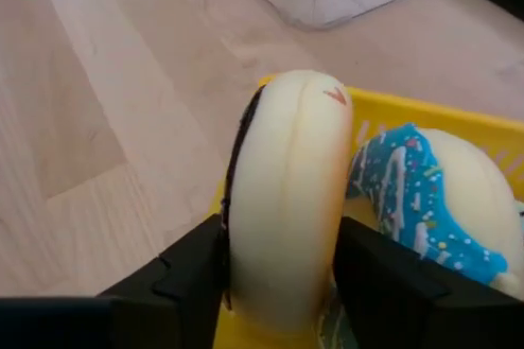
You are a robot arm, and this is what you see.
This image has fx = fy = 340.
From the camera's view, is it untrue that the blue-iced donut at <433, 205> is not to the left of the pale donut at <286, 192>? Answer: No
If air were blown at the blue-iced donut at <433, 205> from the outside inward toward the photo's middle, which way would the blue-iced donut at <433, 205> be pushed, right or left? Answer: Left
